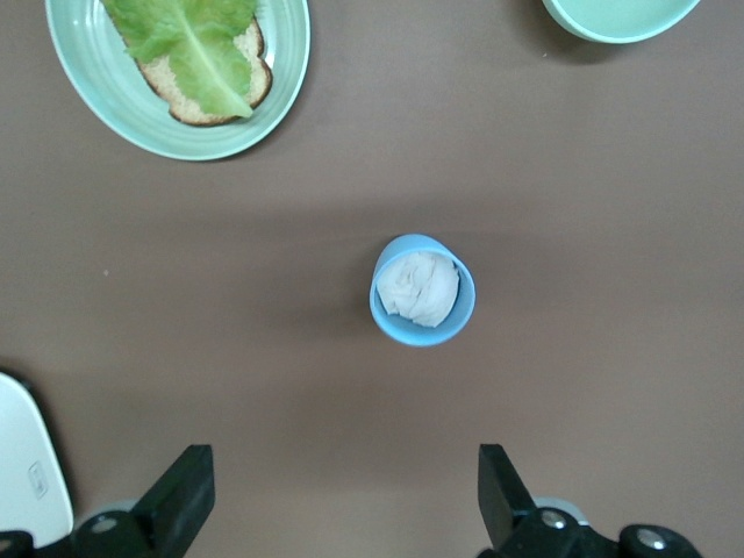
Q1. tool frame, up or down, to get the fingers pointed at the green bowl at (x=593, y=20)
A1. You'd move up.

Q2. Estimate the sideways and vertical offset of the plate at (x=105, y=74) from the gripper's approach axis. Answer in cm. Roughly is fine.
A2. The gripper should go 21 cm to the left and 21 cm up.

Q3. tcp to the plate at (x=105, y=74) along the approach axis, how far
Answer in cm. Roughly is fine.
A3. About 22 cm along the axis.

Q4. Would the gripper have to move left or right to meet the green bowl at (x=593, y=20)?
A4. I'd say right.

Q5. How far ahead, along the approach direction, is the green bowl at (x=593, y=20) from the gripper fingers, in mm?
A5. Estimated 210 mm.

